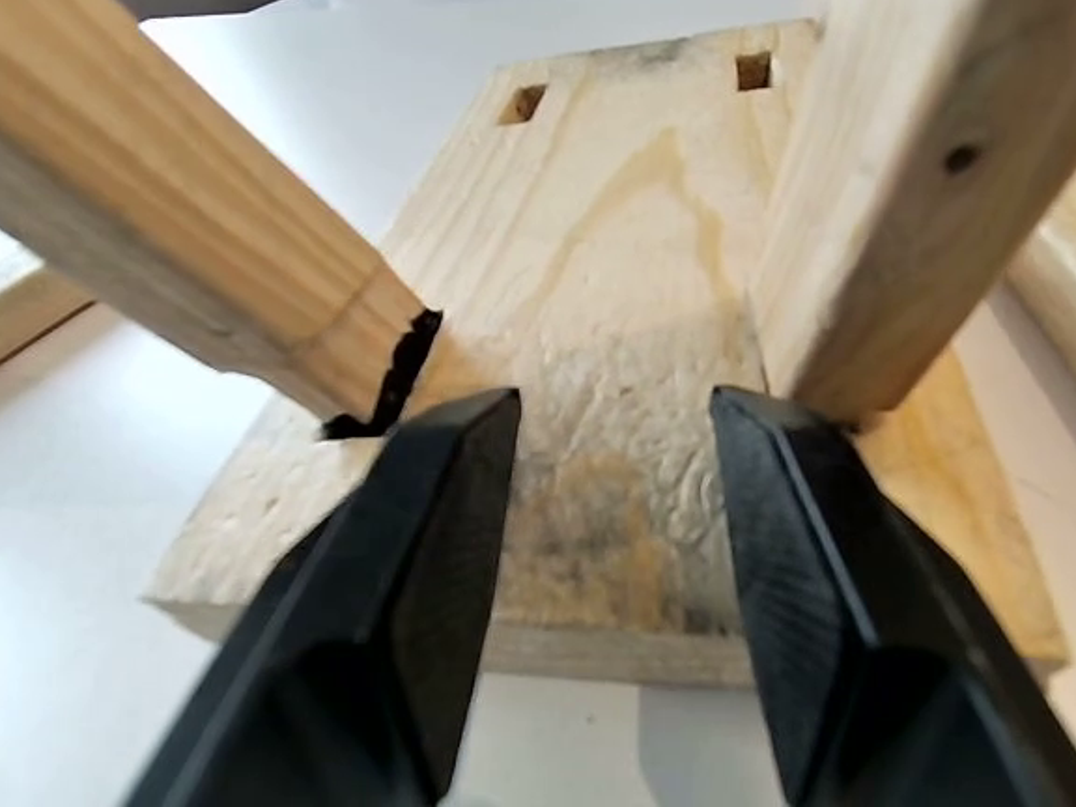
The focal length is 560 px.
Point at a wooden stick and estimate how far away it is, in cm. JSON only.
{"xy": [305, 316], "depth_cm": 10.6}
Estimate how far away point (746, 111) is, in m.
0.18
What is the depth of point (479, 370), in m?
0.13
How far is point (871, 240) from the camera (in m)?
0.07
